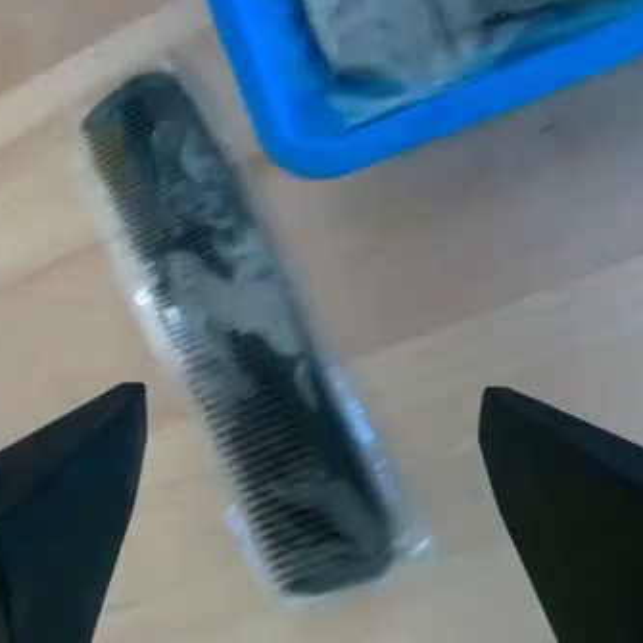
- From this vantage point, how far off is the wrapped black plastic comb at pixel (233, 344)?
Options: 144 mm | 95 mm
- 144 mm
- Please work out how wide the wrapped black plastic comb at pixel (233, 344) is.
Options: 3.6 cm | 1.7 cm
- 3.6 cm
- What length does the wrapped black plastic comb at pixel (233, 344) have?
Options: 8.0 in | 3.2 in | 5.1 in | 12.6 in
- 5.1 in
